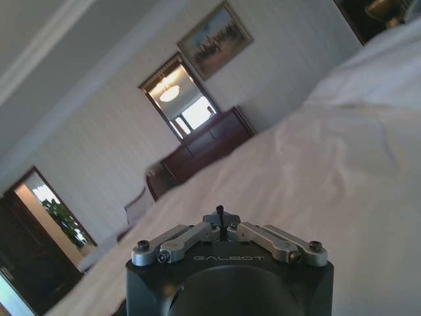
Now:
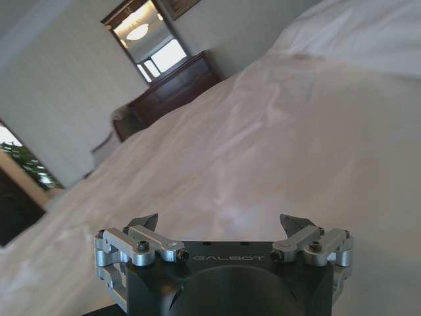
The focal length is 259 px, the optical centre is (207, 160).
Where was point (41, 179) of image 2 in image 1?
[75, 236]
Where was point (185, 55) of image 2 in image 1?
[215, 111]
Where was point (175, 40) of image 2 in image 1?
[204, 97]
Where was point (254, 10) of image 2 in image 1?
[280, 66]
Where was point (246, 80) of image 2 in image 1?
[292, 134]
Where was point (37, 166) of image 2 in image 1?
[73, 223]
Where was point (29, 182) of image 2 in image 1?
[65, 238]
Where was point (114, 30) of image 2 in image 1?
[149, 93]
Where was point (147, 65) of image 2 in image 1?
[178, 122]
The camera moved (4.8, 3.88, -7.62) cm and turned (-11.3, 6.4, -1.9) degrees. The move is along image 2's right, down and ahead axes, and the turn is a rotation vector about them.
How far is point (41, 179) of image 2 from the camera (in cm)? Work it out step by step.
Same point in image 1: (75, 236)
Lens distortion: small
With the camera's turn undone = (75, 236) rotated by (11.3, -6.4, 1.9) degrees = (40, 181)
Parallax in y = 181 - 179 = 2 px, too small to triangulate
Estimated depth ≈ 472.6 cm
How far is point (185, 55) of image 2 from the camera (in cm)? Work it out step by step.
Same point in image 1: (215, 111)
Lens distortion: small
With the camera's turn undone = (215, 111) rotated by (11.3, -6.4, 1.9) degrees = (188, 55)
Parallax in x = 188 - 185 = 3 px, too small to triangulate
Estimated depth ≈ 328.4 cm
